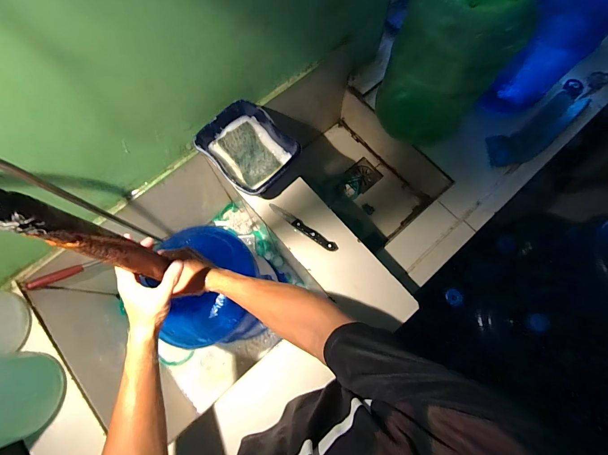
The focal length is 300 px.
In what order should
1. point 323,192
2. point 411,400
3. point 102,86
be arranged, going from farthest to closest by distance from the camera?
point 323,192 > point 102,86 > point 411,400

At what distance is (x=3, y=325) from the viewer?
0.580 m

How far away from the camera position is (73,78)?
0.471 meters

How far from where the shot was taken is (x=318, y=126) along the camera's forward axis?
1.134 m

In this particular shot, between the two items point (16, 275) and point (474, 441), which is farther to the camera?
point (16, 275)

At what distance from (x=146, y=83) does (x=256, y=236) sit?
579mm

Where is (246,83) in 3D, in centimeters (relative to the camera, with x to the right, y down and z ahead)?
(-13.5, -33.8, 71.2)

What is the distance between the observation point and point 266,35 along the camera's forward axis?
2.137 feet

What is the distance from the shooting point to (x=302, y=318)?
433 mm

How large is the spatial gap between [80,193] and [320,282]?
0.541 meters

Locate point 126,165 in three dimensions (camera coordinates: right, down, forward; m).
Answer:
(-0.384, -0.134, 0.653)

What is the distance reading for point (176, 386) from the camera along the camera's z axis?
0.926 m

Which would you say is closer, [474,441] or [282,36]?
[474,441]

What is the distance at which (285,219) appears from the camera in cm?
68.4

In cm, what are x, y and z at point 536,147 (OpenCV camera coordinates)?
(69.0, -23.7, 89.6)

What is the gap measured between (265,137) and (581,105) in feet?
3.265

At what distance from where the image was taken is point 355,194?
42.87 inches

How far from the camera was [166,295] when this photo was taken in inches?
18.01

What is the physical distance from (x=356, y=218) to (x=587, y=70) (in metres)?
0.910

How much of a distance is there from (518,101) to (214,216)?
104.4 centimetres

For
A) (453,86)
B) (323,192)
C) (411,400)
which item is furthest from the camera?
(323,192)

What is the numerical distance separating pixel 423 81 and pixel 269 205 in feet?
1.755
